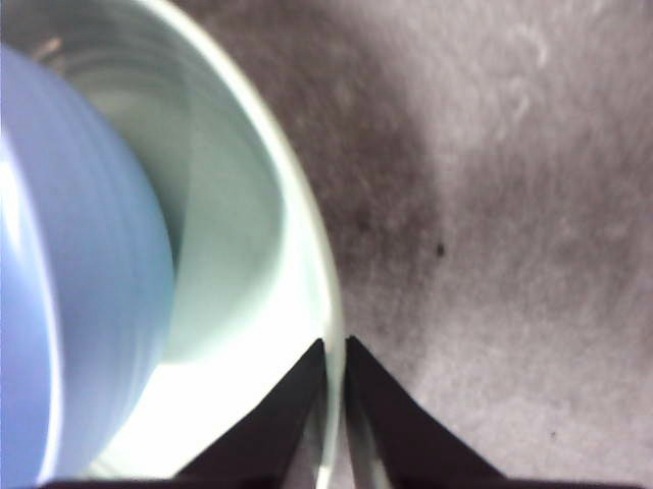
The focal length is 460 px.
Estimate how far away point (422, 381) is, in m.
0.141
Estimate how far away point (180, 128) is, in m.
0.167
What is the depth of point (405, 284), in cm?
13.8
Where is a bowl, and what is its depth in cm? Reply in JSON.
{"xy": [70, 265], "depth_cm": 12.3}
